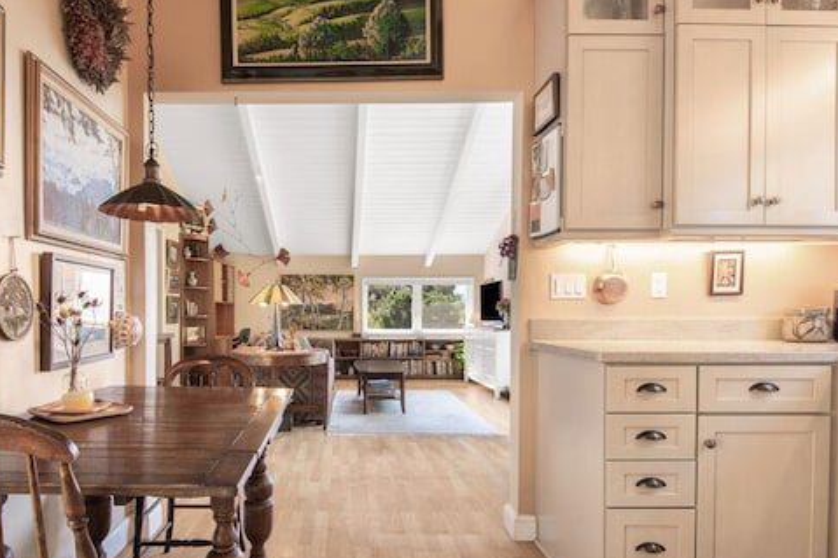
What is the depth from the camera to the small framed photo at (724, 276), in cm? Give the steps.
Edge pixels: (726, 251), (726, 295)
Actual span across the view ~ 22.2 cm
Apparent span = 295 - 251 = 44 px
Focal length ~ 500 px
Distance = focal length * actual span / apparent span = 500 * 22.2 / 44 = 252.3 cm
